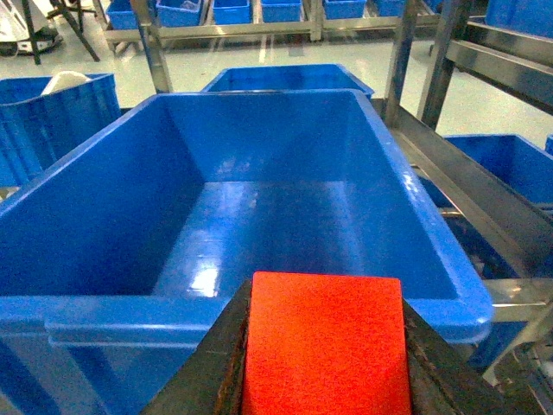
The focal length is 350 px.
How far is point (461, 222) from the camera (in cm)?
61.3
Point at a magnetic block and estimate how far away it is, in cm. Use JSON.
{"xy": [323, 341], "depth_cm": 7.5}
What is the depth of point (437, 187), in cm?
70.8
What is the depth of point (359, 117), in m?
0.504
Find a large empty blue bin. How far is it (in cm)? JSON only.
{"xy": [259, 221], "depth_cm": 56.2}
